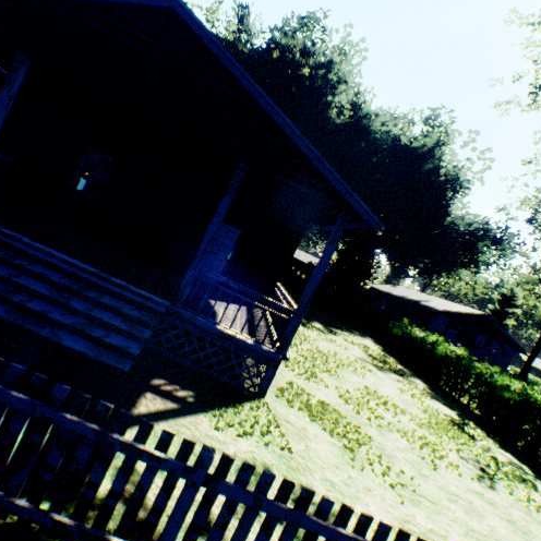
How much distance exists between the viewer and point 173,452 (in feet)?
16.3

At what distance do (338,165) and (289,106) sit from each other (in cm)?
870

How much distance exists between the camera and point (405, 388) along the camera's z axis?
1598cm

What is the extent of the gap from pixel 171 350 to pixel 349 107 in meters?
40.5

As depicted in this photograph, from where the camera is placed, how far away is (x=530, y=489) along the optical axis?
1048 centimetres

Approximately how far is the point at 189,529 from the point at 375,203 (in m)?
43.7

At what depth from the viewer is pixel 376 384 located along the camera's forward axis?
14278 mm

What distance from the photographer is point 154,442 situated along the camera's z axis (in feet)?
16.3

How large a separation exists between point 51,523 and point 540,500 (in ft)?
40.6

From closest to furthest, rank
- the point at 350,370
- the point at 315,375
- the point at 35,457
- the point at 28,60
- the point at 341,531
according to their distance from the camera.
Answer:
the point at 35,457 → the point at 341,531 → the point at 28,60 → the point at 315,375 → the point at 350,370

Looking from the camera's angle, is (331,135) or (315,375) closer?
(315,375)

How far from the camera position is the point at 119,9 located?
6724 mm

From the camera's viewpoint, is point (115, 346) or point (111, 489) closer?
point (111, 489)

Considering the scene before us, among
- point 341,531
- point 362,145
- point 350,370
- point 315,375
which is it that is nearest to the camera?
point 341,531

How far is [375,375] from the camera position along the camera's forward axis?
1575 centimetres

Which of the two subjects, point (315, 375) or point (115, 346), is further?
point (315, 375)

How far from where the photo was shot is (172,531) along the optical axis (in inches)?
122

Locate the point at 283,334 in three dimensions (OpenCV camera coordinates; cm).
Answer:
(30, 149, 854)

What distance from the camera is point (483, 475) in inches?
394

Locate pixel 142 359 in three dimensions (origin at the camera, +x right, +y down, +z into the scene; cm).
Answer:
(-254, 173, 706)

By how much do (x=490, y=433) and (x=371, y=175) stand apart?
30.1 m

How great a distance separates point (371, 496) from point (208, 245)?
5428 millimetres

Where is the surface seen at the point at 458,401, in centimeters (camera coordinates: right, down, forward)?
(986, 679, 1907)
